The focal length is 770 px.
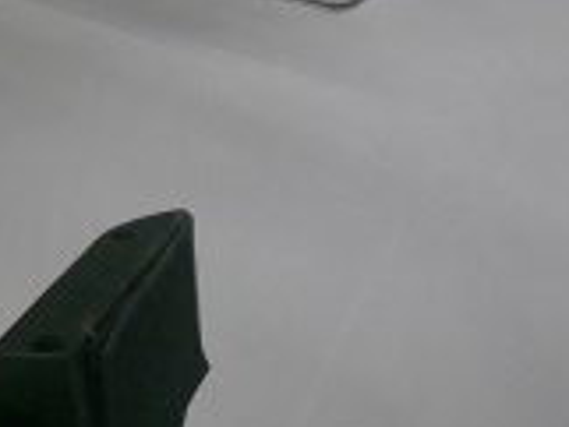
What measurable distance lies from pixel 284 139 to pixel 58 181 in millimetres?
72

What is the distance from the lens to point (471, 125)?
0.742 feet

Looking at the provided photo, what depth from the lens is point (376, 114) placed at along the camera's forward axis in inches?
9.40

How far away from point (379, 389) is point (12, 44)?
0.738 feet

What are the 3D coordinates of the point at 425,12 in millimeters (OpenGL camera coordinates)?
(52, 73, -276)

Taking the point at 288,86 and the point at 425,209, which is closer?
the point at 425,209

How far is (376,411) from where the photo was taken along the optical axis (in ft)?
0.538

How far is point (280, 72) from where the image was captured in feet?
0.875

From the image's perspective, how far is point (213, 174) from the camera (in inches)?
9.23

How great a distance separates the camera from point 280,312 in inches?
7.49

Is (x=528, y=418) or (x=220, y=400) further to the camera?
(x=220, y=400)

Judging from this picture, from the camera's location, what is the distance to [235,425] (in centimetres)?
17.0

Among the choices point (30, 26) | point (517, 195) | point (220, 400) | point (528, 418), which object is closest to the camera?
point (528, 418)

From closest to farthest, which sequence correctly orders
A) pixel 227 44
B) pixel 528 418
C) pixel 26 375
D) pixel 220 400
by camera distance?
pixel 26 375
pixel 528 418
pixel 220 400
pixel 227 44

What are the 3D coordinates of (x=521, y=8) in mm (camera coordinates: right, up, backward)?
(84, 72, -266)

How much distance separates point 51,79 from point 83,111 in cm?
2.9

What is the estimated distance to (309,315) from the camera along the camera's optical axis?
18.8cm

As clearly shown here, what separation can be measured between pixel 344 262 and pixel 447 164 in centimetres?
4.5

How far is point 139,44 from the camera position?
0.986 ft

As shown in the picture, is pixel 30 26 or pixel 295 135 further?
pixel 30 26

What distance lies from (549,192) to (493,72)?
58 mm

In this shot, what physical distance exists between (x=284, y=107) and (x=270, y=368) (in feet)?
0.332

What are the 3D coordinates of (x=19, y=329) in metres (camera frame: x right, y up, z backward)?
(-0.024, -0.011, -0.075)
